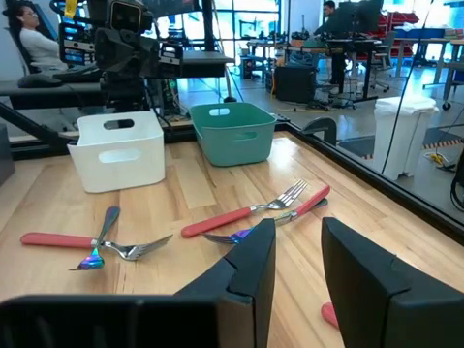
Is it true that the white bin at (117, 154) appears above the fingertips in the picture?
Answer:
yes
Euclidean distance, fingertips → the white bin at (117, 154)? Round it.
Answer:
0.44 m
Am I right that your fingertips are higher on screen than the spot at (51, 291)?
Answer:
yes
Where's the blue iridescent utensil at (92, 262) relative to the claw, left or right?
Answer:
left
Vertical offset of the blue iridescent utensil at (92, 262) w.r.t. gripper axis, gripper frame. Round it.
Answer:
down: 0.14 m
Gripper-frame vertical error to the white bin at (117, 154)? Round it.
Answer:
down: 0.08 m
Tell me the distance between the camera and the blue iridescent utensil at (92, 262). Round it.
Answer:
0.32 m
